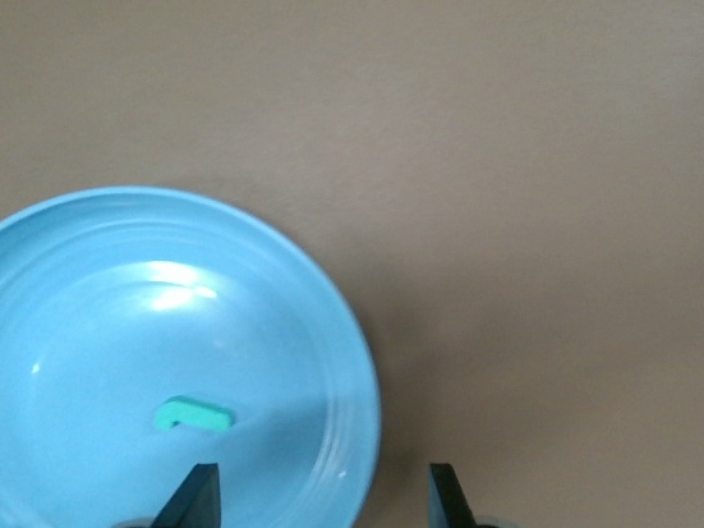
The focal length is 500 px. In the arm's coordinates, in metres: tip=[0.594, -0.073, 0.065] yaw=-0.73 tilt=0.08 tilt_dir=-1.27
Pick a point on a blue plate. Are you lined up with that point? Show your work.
Blue plate: at (58, 279)
Where the gripper would land: (322, 416)
Gap right in the picture ~ -0.114 m
Gap up in the picture ~ 0.066 m
Picture right, in the arm's axes = (cos(yaw), sin(yaw)) = (cos(-0.73), sin(-0.73)) = (0.745, -0.667)
Picture up, in the arm's axes = (-sin(yaw), cos(yaw)) = (0.667, 0.745)
Move = gap right * picture right + gap up * picture up = -0.114 * (0.745, -0.667) + 0.066 * (0.667, 0.745) = (-0.041, 0.125) m
Goal = tip + move = (0.594, -0.073) + (-0.041, 0.125) = (0.553, 0.052) m
Distance to move = sqrt((-0.041)**2 + 0.125**2) = 0.132 m
Lined up (within 0.02 m)? 0.132 >= 0.02, so no
